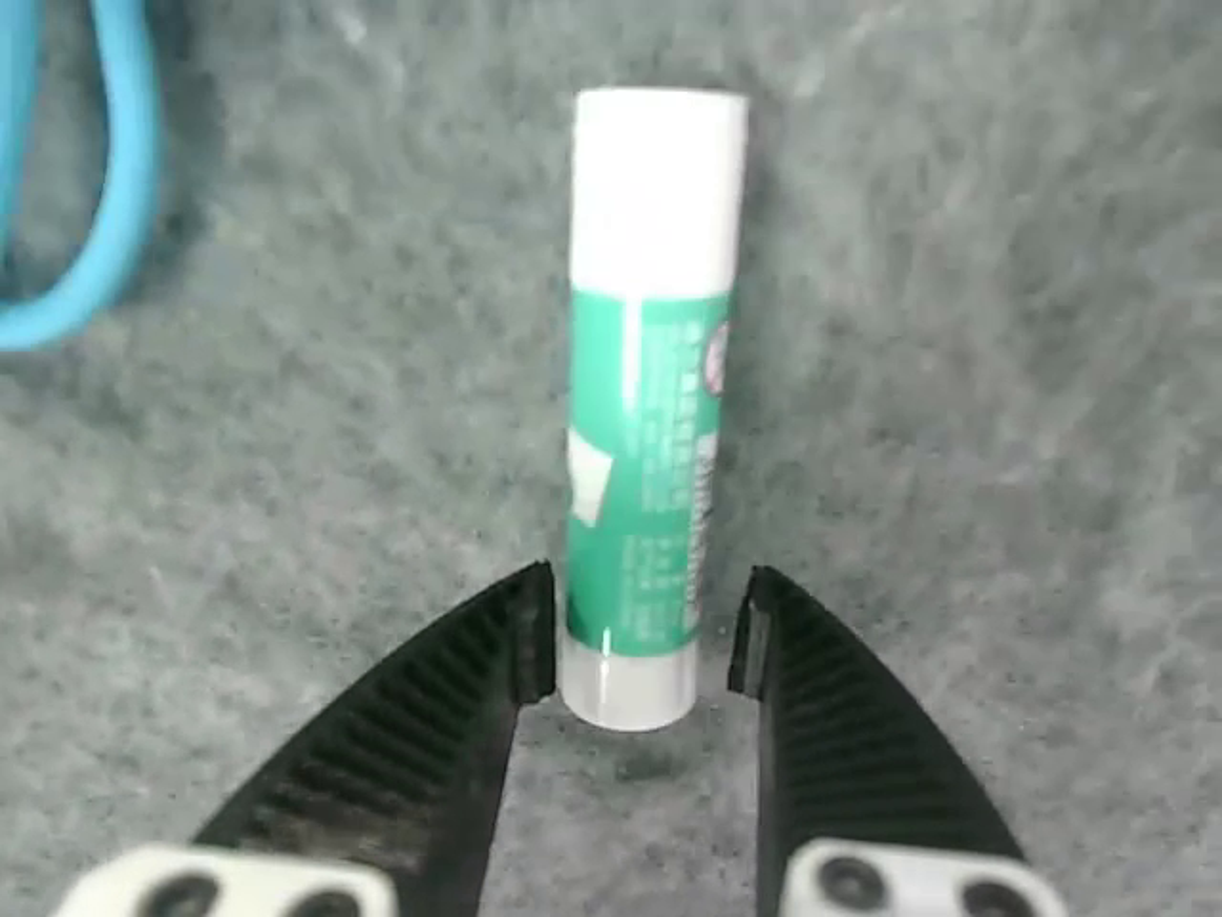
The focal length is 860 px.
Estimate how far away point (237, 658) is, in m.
0.132
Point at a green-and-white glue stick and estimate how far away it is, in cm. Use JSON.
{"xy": [646, 402], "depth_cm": 10.1}
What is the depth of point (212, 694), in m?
0.134
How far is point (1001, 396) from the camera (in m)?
0.124
